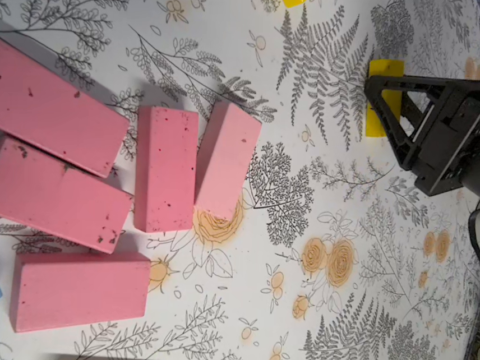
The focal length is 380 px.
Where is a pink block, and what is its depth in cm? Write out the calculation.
Location: (46, 107)
Edges: (33, 145), (64, 80)
Apparent span = √((64 - 33)² + (145 - 80)²) = 72 px
True span ≈ 2.8 cm
Depth = focal length × true span / apparent span = 380 × 2.8 / 72 = 14.8 cm
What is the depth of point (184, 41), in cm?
20.8
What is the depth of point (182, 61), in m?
0.209
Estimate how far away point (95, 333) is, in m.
0.196
